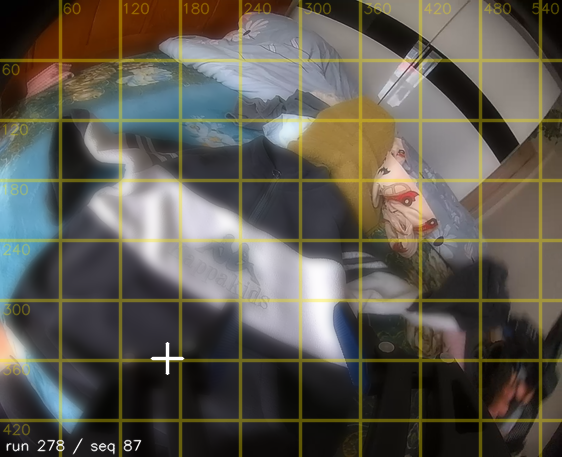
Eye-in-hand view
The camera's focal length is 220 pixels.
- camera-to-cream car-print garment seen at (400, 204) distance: 0.395 metres
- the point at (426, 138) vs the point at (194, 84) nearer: the point at (194, 84)
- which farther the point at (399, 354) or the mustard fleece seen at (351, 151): the mustard fleece seen at (351, 151)
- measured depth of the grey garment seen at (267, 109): 0.398 metres
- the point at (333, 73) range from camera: 0.740 metres
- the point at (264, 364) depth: 0.187 metres
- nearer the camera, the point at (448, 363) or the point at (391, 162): the point at (448, 363)
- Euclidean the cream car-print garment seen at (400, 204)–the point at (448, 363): 0.404 metres
